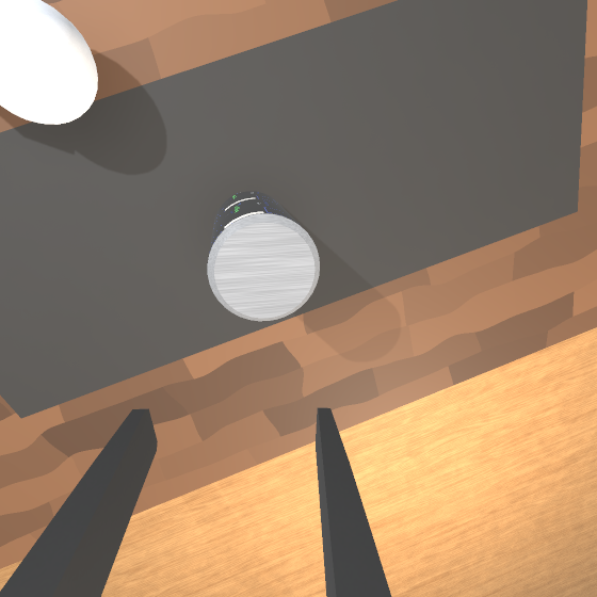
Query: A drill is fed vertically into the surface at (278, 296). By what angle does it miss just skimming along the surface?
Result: About 90°.
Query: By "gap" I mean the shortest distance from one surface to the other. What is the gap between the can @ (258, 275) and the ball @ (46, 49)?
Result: About 10.5 cm.
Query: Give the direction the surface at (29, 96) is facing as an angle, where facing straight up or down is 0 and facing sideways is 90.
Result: About 38°.
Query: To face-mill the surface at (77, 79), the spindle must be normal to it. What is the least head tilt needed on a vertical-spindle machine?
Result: About 62°.
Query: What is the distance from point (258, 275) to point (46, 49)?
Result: About 16.9 cm.
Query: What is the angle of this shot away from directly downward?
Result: About 25°.
